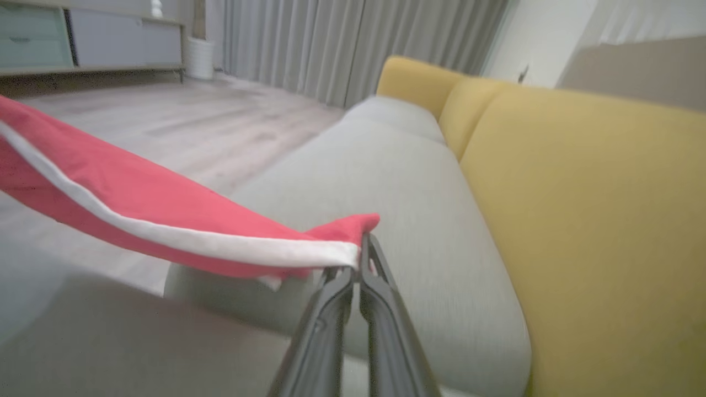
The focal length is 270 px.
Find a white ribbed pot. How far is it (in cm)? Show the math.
Location: (199, 48)
Edge pixels: (198, 78), (202, 40)
Span in pixels = sqrt((202 - 198)**2 + (78 - 40)**2) = 38 px
Physical span ~ 35.7 cm
Distance = focal length * physical span / span in pixels = 270 * 35.7 / 38 = 253.7 cm
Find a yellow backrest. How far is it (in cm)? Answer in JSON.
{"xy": [584, 163], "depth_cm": 46.7}
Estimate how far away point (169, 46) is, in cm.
221.3
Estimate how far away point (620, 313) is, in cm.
32.1
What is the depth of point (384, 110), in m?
1.66
